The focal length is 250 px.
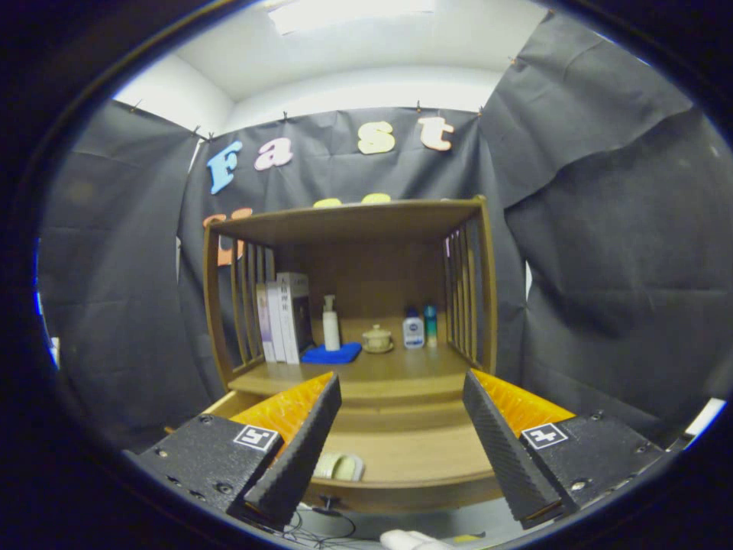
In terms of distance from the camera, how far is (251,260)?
2.390 ft

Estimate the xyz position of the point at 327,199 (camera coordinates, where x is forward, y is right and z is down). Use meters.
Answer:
(0.986, -0.174, -0.360)

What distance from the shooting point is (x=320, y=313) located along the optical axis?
2.884 ft

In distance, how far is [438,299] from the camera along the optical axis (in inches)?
34.75

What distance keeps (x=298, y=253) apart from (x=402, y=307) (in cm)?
44.3

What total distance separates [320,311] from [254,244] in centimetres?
35.7

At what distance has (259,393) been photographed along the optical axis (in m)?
0.444

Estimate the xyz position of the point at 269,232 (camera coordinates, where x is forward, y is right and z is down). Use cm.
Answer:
(63.8, -27.4, -13.3)

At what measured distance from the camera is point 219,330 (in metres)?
0.501

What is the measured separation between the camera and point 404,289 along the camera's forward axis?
89.2 centimetres

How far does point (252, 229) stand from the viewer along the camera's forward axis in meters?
0.584

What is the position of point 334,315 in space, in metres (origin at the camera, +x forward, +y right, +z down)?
(0.786, -0.105, 0.147)

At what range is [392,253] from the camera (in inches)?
35.34

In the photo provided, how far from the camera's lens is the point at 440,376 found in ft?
1.700

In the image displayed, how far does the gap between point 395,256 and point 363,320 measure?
293 millimetres

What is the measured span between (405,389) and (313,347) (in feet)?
1.446

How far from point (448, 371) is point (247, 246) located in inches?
27.94

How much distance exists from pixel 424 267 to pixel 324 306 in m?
0.396
